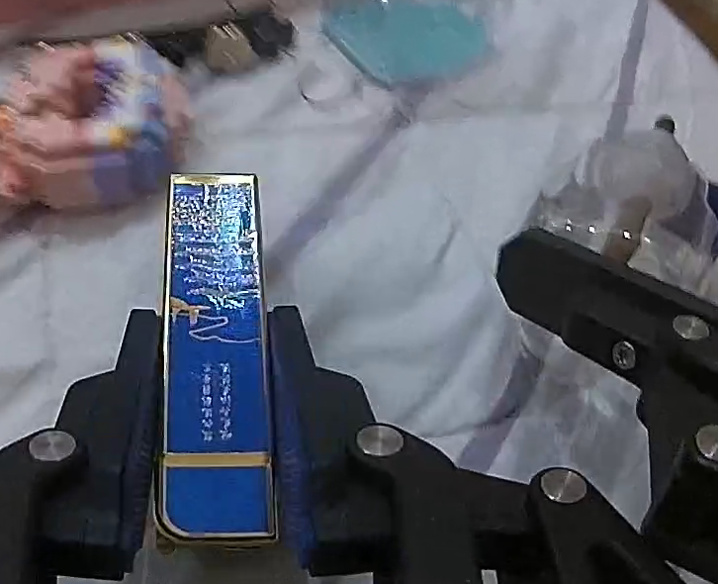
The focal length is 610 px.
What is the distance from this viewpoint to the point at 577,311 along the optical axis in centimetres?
10.9

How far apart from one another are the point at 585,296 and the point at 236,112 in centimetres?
11.4

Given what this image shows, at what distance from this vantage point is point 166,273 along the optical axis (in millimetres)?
112

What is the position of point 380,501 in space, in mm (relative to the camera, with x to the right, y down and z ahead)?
(4, 28, 79)

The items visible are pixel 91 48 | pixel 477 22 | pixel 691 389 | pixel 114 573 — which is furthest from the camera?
pixel 477 22

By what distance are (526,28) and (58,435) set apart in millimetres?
227

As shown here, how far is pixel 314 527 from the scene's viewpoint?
0.242ft

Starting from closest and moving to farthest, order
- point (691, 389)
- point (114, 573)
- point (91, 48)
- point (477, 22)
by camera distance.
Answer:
1. point (114, 573)
2. point (691, 389)
3. point (91, 48)
4. point (477, 22)

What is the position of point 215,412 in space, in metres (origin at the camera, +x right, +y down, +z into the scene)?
(-0.024, 0.021, 0.101)

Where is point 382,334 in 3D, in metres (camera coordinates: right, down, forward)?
(0.005, 0.010, 0.140)

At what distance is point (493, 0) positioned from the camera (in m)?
0.237

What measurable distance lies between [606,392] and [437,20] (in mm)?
151

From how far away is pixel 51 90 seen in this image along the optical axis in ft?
0.441

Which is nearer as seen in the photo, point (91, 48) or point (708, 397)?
point (708, 397)

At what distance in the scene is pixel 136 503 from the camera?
0.247 ft

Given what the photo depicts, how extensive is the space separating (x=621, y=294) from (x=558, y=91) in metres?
0.124

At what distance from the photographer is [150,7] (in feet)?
0.639

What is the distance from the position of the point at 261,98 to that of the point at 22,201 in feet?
0.260

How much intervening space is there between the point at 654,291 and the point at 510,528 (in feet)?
0.171

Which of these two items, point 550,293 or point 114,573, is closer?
point 114,573

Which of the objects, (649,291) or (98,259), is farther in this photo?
(98,259)

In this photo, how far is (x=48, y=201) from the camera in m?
0.136

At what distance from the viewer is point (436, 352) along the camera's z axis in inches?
5.50
